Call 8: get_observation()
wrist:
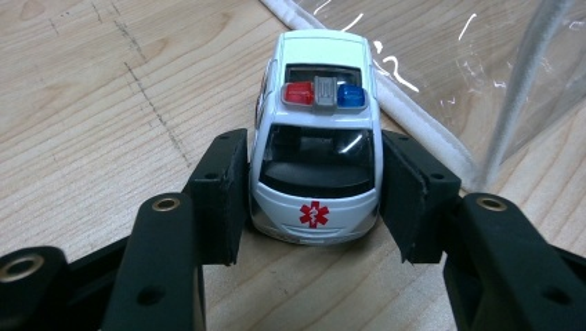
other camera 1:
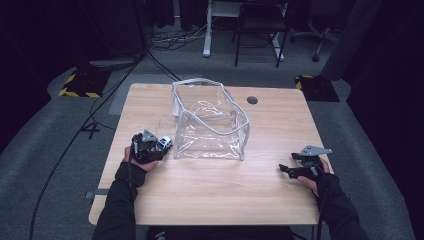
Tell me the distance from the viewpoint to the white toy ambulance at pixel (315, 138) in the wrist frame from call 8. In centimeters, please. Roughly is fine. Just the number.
9
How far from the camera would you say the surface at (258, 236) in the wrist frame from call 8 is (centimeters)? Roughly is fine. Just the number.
10
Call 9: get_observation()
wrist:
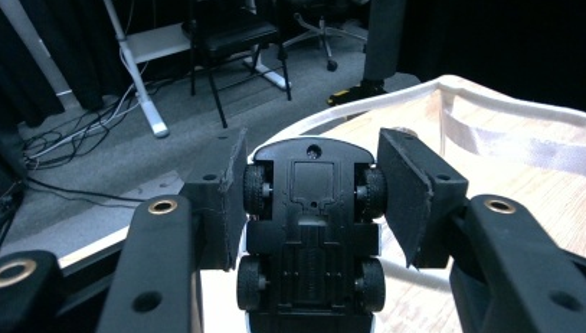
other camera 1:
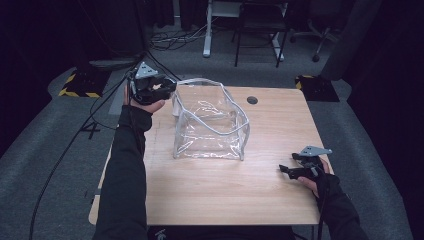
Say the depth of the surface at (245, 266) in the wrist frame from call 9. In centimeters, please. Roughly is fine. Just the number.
9
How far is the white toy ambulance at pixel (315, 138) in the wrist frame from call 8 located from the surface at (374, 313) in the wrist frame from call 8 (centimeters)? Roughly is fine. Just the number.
6
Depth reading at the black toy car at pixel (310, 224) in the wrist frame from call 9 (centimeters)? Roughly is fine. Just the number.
10
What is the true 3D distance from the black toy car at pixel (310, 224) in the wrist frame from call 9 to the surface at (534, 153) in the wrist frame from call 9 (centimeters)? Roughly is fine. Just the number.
24
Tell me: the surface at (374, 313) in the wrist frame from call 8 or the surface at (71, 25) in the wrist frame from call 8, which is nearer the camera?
surface at (374, 313) in the wrist frame from call 8
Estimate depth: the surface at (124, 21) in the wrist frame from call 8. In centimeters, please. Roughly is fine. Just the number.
15
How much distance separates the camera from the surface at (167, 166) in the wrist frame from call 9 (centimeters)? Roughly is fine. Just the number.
139
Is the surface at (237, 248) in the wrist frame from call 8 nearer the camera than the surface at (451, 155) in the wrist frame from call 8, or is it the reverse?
surface at (237, 248) in the wrist frame from call 8
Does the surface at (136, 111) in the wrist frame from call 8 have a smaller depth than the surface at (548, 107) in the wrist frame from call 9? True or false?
true
